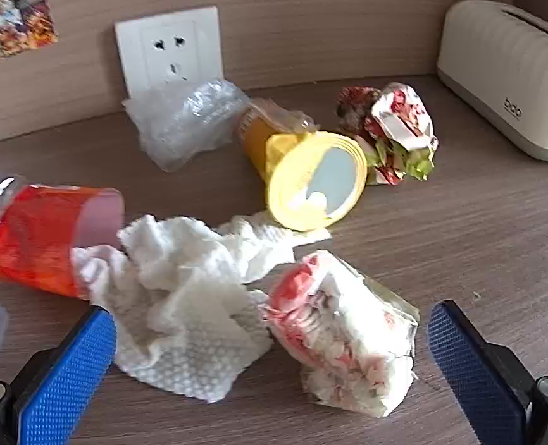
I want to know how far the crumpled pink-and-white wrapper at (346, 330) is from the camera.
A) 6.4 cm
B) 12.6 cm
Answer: B
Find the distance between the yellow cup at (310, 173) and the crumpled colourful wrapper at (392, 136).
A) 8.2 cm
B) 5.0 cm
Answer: B
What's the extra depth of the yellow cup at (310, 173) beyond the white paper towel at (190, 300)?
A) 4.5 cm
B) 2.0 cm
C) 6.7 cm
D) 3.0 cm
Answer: A
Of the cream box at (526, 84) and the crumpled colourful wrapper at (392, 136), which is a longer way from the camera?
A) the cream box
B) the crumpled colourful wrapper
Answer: A
